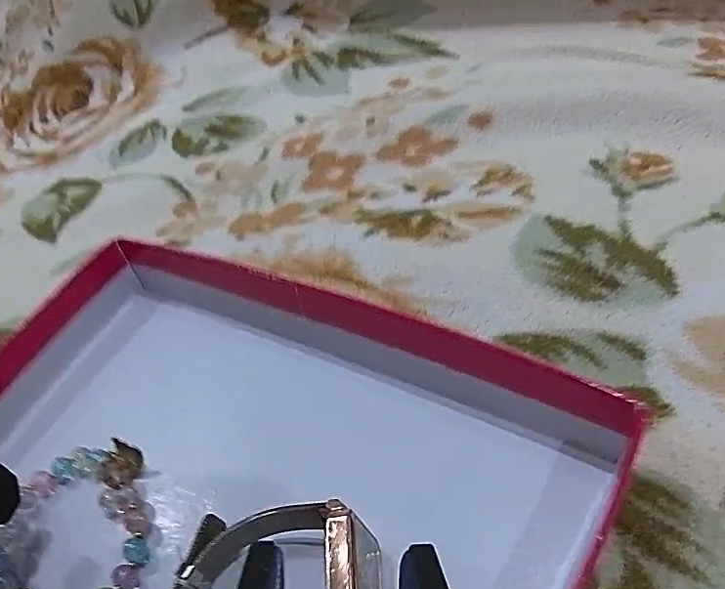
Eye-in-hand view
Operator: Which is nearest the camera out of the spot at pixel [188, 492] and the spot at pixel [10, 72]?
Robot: the spot at pixel [188, 492]
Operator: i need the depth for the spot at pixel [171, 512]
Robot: 16.8 cm
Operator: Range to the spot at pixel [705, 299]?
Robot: 18.5 cm
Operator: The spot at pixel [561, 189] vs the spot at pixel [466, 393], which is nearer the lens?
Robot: the spot at pixel [466, 393]
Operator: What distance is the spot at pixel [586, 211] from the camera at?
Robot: 23.0 cm
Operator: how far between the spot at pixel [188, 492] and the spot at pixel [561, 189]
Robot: 18.8 cm
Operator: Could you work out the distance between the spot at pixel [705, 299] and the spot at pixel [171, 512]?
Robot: 19.0 cm
